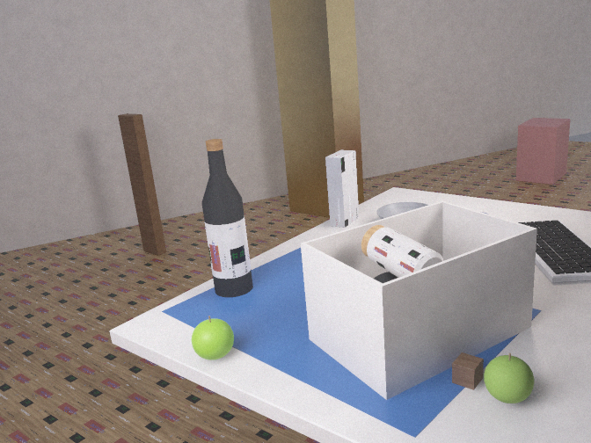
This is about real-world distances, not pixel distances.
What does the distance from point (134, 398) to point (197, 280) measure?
0.912 metres

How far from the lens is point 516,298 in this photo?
841 mm

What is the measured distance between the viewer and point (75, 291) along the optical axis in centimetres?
275.1

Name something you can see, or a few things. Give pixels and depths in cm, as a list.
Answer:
- keyboard (569, 255): 108.9 cm
- block (467, 371): 74.2 cm
- jar (397, 251): 80.7 cm
- bottle (225, 228): 103.9 cm

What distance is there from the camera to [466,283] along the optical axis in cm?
77.1

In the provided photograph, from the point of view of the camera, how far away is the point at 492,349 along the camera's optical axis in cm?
83.1

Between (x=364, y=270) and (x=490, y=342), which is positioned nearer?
(x=490, y=342)

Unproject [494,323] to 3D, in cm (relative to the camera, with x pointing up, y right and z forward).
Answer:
(-15.4, 30.2, 82.7)

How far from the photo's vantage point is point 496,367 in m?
0.703

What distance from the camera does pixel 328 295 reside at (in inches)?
32.19

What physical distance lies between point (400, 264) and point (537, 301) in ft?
1.080

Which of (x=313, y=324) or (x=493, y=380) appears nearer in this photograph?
(x=493, y=380)

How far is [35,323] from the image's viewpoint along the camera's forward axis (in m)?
2.470

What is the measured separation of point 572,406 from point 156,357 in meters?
0.630

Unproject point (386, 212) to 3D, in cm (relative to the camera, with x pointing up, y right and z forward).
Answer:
(2.4, 23.5, 142.1)

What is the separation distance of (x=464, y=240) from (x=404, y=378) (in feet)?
1.020

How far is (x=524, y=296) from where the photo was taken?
2.790 feet

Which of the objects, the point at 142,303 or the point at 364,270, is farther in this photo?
the point at 142,303
